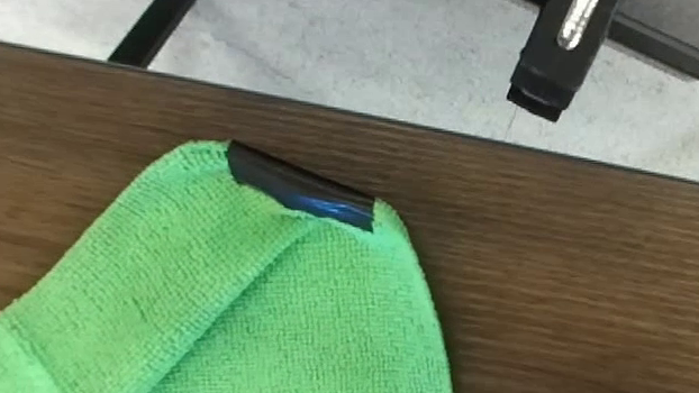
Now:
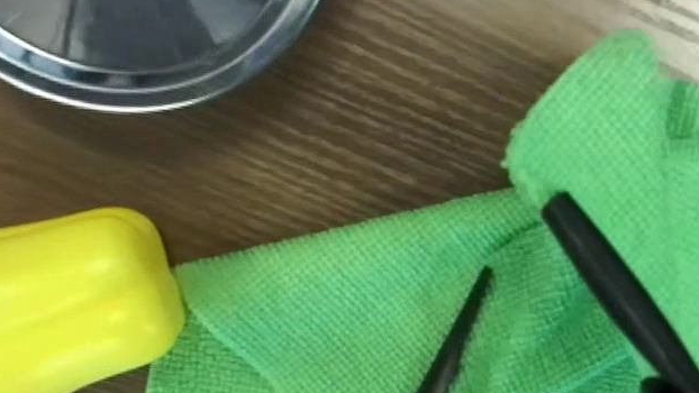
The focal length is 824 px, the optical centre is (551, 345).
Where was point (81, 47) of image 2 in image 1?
out of view
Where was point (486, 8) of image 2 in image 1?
out of view
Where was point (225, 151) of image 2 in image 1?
out of view
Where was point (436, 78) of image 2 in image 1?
out of view
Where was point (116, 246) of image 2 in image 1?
out of view
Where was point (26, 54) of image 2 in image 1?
out of view
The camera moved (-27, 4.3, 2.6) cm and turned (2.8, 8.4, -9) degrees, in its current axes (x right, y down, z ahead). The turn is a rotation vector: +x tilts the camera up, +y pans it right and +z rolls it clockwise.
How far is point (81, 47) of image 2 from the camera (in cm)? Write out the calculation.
Same point in image 1: out of view, so can't triangulate
Depth: about 19.2 cm
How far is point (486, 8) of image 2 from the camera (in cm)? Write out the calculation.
Same point in image 1: out of view, so can't triangulate
Depth: about 21.9 cm
